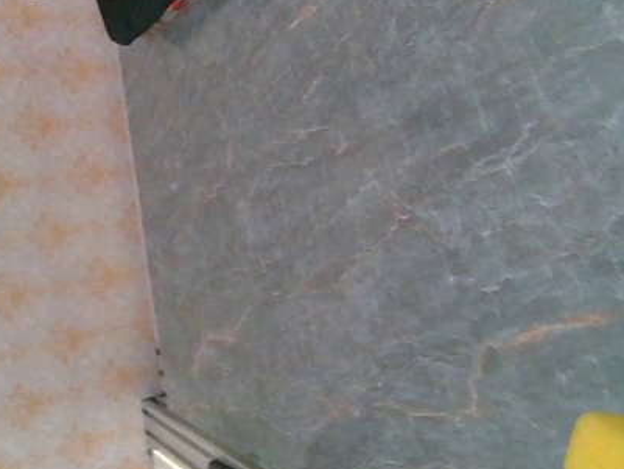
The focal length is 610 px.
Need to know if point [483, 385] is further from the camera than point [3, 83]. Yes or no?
No.
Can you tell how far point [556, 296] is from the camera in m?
0.314
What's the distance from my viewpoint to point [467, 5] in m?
0.324
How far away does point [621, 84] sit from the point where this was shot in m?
0.271
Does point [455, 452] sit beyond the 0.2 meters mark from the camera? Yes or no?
Yes.
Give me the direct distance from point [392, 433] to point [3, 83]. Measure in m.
0.630
